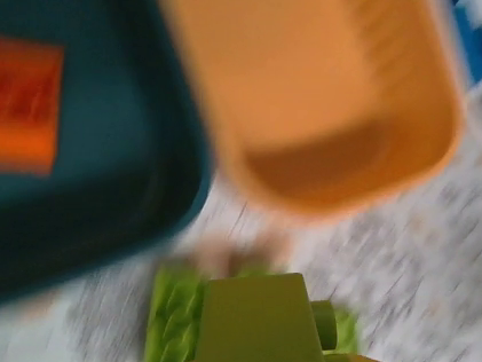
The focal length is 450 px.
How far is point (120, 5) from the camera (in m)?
0.25
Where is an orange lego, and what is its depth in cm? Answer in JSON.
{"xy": [25, 70], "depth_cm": 23.2}
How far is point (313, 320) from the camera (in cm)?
7.8
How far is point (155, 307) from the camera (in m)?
0.25
